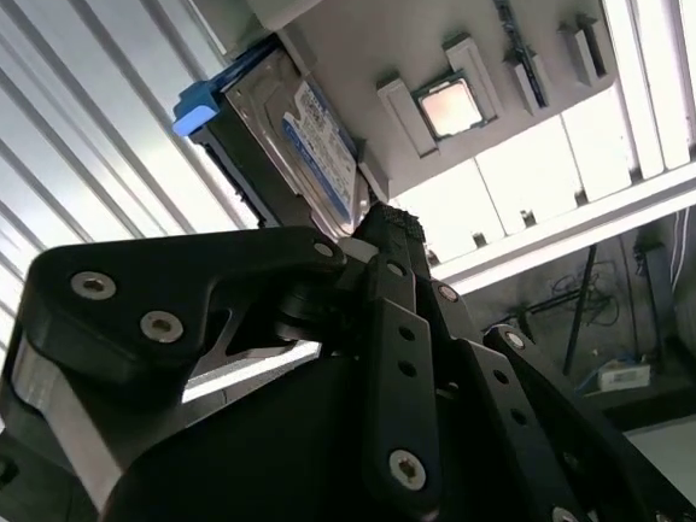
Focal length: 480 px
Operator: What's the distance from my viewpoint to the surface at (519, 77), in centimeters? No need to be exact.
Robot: Roughly 28 centimeters.
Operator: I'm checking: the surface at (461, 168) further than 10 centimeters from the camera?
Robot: Yes.
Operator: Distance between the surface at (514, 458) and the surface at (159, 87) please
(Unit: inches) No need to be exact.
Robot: Roughly 13 inches.
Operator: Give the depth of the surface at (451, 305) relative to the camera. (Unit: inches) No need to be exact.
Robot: Roughly 5 inches.
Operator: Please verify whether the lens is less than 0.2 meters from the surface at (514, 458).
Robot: Yes.
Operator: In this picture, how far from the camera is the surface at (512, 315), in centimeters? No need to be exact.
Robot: Roughly 144 centimeters.
